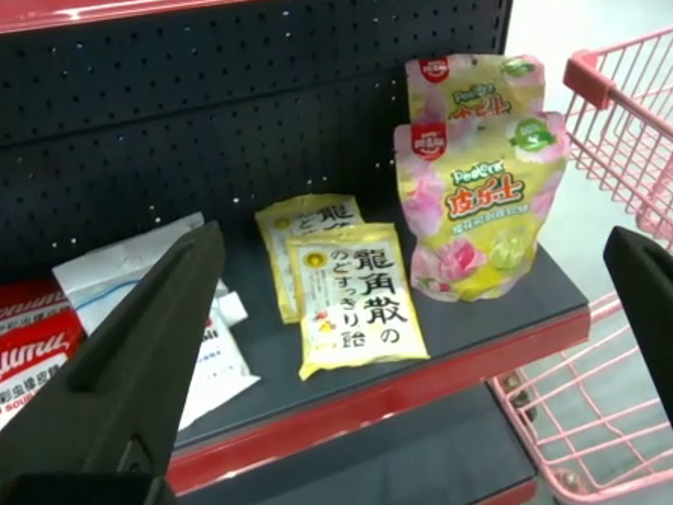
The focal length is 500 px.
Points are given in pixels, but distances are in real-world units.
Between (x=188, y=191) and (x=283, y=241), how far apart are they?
0.435 feet

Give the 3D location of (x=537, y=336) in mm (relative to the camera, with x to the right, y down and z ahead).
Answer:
(227, 95, 541)

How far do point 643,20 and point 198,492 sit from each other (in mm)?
2868

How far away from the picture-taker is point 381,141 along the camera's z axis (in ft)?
2.169

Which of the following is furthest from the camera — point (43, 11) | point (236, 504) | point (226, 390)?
point (236, 504)

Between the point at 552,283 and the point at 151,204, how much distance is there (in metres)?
0.492

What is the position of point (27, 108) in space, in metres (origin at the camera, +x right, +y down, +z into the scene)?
(-0.301, -0.141, 0.519)

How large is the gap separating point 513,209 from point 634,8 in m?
2.761

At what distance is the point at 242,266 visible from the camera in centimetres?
61.9

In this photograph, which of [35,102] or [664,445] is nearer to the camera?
[35,102]

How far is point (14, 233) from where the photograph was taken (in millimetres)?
598

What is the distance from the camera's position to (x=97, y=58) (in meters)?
0.507

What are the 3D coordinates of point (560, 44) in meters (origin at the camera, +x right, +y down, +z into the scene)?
(1.048, -0.972, 2.258)

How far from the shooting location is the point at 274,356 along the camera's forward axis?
0.527m

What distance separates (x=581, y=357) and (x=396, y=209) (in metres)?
0.669

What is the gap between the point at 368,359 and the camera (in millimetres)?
504

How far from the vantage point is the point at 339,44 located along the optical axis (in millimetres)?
561

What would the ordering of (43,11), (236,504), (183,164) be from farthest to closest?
(236,504)
(183,164)
(43,11)

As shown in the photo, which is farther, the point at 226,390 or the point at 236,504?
the point at 236,504

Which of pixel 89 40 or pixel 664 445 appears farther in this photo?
pixel 664 445

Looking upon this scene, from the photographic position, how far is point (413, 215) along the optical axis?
0.498 metres

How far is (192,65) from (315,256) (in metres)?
0.239

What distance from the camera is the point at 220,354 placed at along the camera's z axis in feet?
1.643
